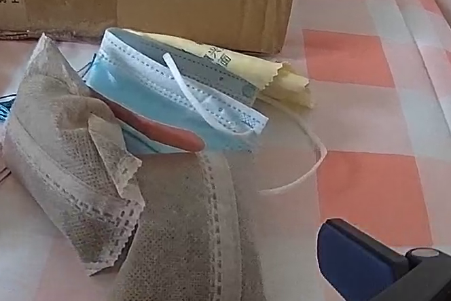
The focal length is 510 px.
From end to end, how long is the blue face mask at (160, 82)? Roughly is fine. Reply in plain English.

The length of the blue face mask at (160, 82) is about 83 millimetres.

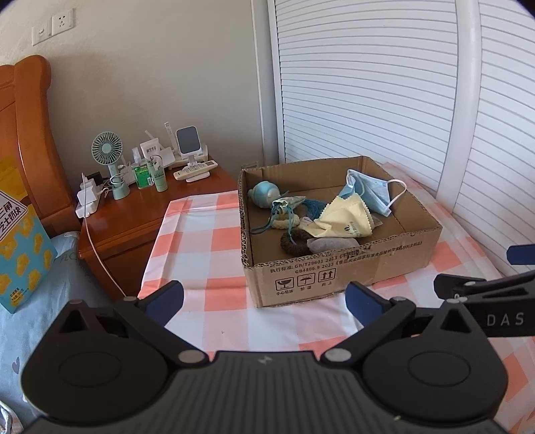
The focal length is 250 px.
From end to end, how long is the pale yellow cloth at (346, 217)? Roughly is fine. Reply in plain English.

The length of the pale yellow cloth at (346, 217) is about 110 millimetres.

